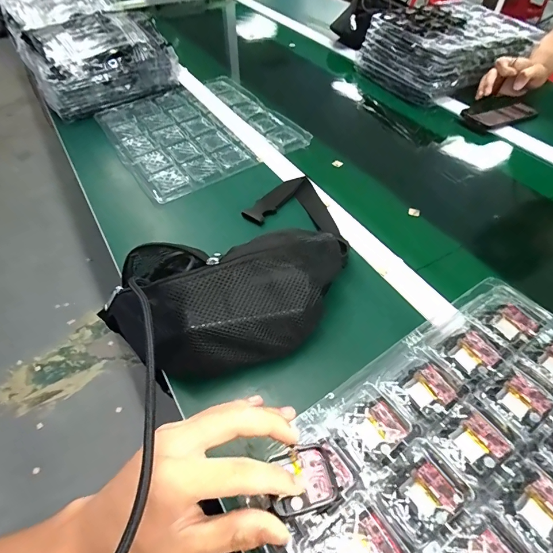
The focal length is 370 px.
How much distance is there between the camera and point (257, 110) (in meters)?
0.771

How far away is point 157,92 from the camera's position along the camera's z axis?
814 mm

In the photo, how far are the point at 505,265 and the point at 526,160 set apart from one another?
0.337 metres

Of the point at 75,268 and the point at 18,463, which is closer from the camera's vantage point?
the point at 18,463

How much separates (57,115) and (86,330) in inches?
28.61

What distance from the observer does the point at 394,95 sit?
0.880 metres

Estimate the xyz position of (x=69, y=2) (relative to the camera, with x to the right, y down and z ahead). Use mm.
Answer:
(-505, -669, 910)

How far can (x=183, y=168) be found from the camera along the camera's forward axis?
651 millimetres

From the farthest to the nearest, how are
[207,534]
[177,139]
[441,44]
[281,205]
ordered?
1. [441,44]
2. [177,139]
3. [281,205]
4. [207,534]

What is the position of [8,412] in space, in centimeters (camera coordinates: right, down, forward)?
(-78.7, 40.0, 109.6)

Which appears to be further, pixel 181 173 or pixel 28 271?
pixel 28 271

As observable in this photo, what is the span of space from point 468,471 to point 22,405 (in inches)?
49.41

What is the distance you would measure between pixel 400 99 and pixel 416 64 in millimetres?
85

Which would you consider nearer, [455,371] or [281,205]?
[455,371]

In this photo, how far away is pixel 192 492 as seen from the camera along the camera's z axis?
20.9cm

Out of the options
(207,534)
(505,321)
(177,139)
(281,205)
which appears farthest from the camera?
(177,139)

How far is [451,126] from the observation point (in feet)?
2.831

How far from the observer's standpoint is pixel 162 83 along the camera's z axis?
0.815 m

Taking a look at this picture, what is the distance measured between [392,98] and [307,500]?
0.905 meters

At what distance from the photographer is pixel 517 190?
47.21 inches

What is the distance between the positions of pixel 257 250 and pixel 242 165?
1.021 feet

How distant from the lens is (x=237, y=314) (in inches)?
14.84

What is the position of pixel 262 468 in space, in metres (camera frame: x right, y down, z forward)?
(-0.008, 0.117, 0.228)
